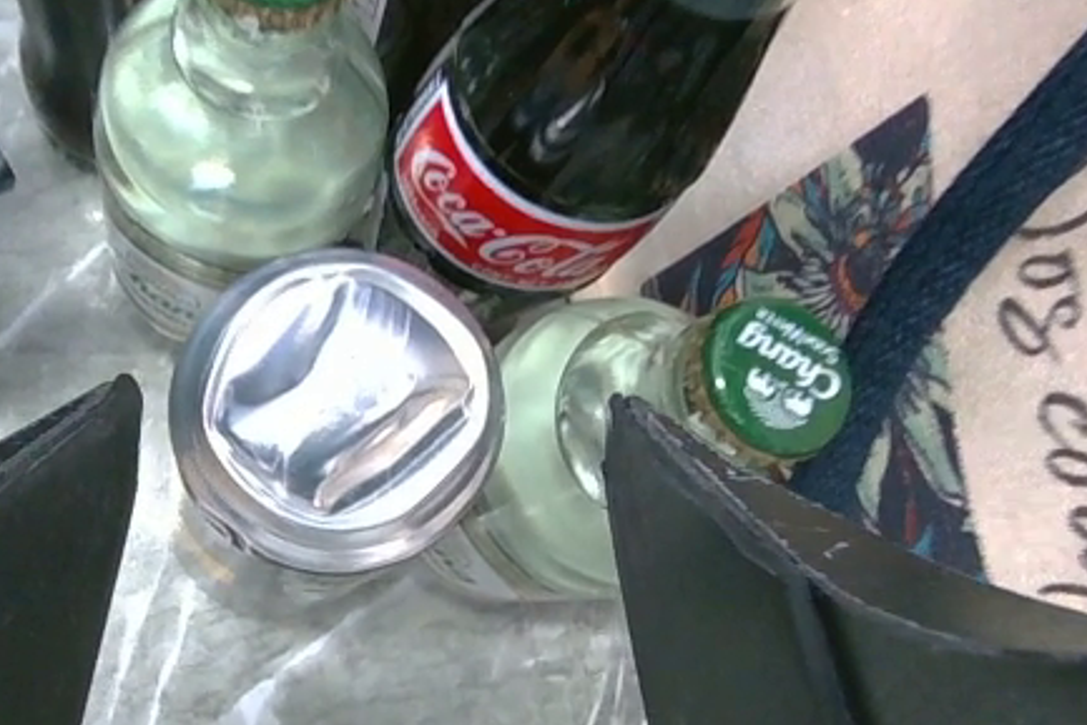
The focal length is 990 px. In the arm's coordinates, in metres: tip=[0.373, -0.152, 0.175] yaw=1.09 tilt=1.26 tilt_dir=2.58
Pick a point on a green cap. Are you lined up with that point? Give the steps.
Green cap: at (774, 362)
Spot straight below the gripper: (357, 426)
Error right in the picture ≈ 0.062 m
Error up in the picture ≈ 0.010 m
Picture right, in the arm's axes = (cos(yaw), sin(yaw)) = (cos(1.09), sin(1.09)) = (0.462, 0.887)
Picture up, in the arm's axes = (-sin(yaw), cos(yaw)) = (-0.887, 0.462)
Move = error right · picture right + error up · picture up = 0.062 · (0.462, 0.887) + 0.010 · (-0.887, 0.462) = (0.020, 0.060) m
Goal = tip + move = (0.373, -0.152) + (0.020, 0.060) = (0.393, -0.092) m
Length of the move = √(0.020² + 0.060²) = 0.063 m
Lined up (within 0.02 m)? 0.063 ≥ 0.02, so no
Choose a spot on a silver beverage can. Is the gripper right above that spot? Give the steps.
Silver beverage can: at (332, 390)
Spot straight below the gripper: (357, 426)
Error right in the picture ≈ -0.004 m
Error up in the picture ≈ 0.006 m
Picture right, in the arm's axes = (cos(yaw), sin(yaw)) = (cos(1.09), sin(1.09)) = (0.462, 0.887)
Picture up, in the arm's axes = (-sin(yaw), cos(yaw)) = (-0.887, 0.462)
Move = error right · picture right + error up · picture up = -0.004 · (0.462, 0.887) + 0.006 · (-0.887, 0.462) = (-0.007, -0.001) m
Goal = tip + move = (0.373, -0.152) + (-0.007, -0.001) = (0.366, -0.153) m
Length of the move = √((-0.007)² + (-0.001)²) = 0.007 m
Lined up (within 0.02 m)? 0.007 < 0.02, so yes
